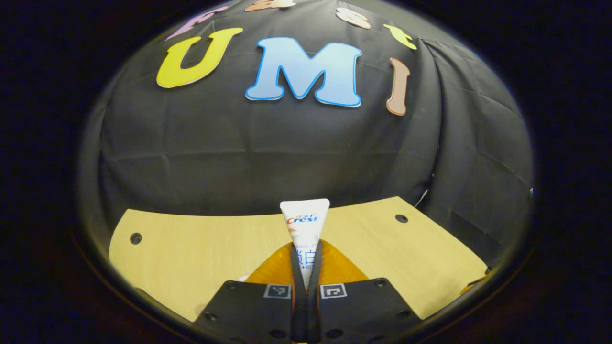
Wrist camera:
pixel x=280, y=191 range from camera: 21.1 inches
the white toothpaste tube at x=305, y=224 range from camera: 5.5 inches
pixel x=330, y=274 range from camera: 3.1 inches
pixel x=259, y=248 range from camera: 11.9 inches
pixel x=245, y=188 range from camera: 19.2 inches
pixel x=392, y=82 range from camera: 18.8 inches
